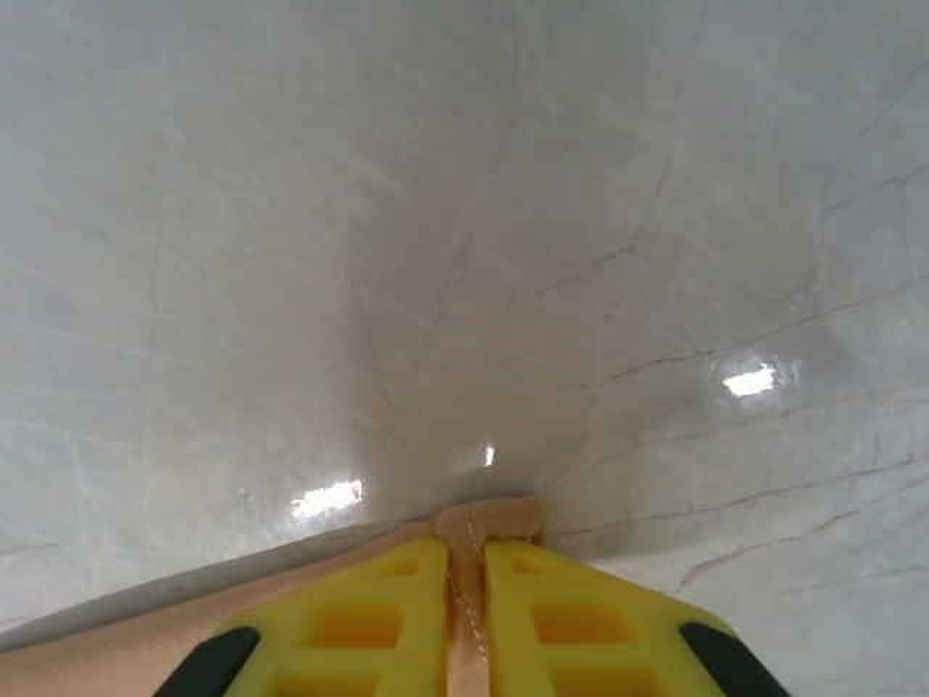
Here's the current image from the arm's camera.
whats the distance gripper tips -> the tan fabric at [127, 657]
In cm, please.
Approx. 7.1 cm.
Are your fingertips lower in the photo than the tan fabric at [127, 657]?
No.
